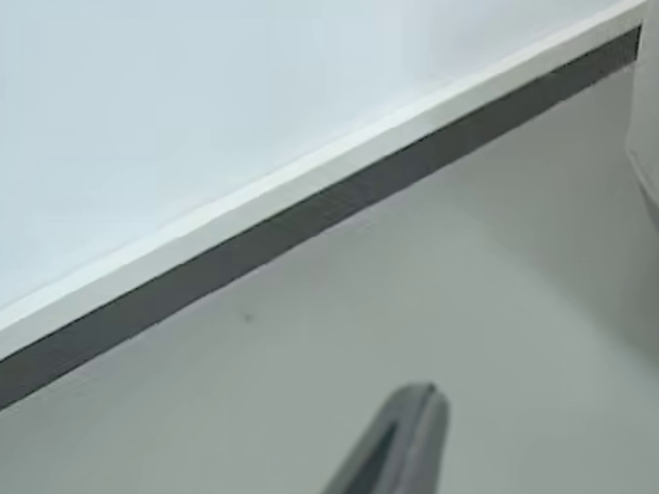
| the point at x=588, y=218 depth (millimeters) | 664 |
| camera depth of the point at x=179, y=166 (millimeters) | 596 |
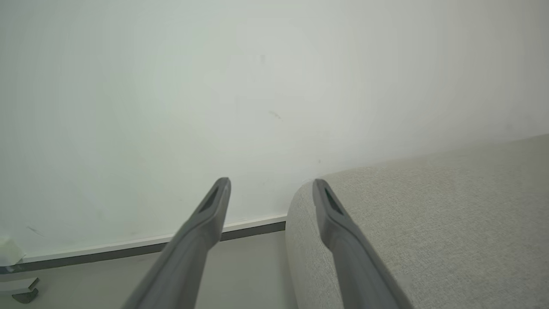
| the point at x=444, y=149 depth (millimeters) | 720 |
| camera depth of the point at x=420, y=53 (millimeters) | 572 |
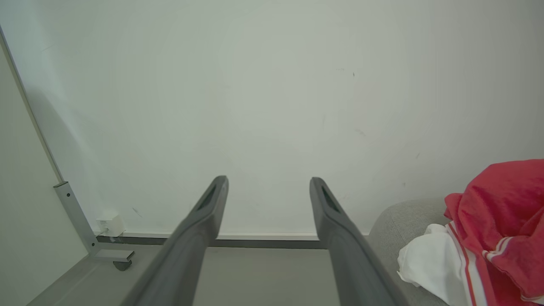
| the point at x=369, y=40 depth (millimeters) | 506 |
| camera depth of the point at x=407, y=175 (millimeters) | 618 |
